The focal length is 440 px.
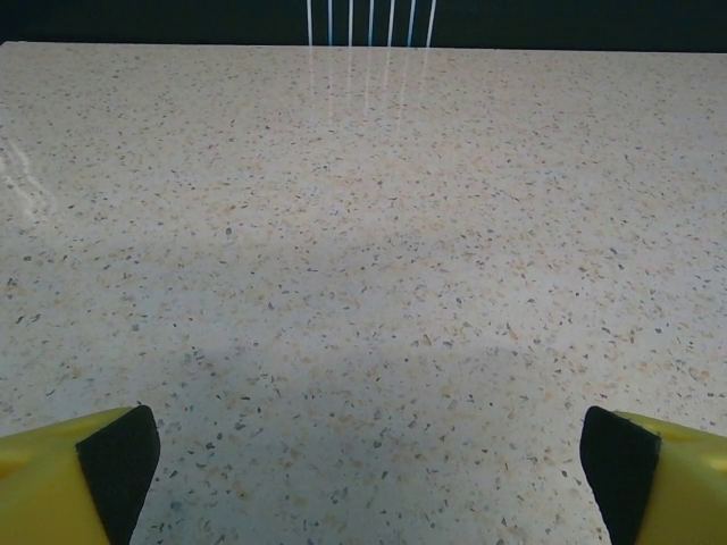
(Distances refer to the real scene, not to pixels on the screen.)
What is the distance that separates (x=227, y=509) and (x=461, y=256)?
0.159 meters

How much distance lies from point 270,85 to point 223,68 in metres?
0.052

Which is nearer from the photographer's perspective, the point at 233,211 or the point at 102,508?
the point at 102,508

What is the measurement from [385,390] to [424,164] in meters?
0.163

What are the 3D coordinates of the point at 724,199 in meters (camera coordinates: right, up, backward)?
(0.230, 0.046, -0.279)

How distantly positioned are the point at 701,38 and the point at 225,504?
22.24 inches

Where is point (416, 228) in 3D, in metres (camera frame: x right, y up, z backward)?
(0.030, 0.024, -0.248)

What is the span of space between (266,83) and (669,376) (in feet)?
1.089

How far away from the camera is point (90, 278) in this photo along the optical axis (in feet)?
0.702

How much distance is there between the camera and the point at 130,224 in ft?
0.788

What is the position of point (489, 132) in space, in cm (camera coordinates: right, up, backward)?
(9.1, 10.1, -31.9)

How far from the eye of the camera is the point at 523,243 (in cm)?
24.4

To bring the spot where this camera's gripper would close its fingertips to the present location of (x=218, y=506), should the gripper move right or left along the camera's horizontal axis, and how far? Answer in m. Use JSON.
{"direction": "left", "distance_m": 0.051}

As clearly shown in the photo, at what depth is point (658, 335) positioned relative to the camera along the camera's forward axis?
0.207 metres

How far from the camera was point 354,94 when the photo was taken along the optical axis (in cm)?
34.7

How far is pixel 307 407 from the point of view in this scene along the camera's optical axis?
0.176 metres

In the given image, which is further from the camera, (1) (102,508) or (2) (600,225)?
(2) (600,225)

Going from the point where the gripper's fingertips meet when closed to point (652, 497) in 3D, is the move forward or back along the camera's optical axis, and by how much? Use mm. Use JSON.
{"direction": "back", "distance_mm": 20}

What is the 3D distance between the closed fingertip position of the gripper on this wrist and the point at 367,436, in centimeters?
8.2

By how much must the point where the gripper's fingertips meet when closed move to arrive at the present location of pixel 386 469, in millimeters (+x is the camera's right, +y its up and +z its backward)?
(7, -38, -69)

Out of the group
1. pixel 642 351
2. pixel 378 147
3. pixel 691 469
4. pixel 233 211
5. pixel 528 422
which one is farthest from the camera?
pixel 378 147

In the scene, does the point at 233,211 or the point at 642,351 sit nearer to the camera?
the point at 642,351

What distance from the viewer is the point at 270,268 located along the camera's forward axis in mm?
224

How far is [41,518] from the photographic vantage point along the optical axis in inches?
2.49

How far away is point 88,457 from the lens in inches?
2.87

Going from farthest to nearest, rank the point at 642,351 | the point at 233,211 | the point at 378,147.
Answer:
the point at 378,147 → the point at 233,211 → the point at 642,351

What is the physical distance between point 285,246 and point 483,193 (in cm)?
12.6
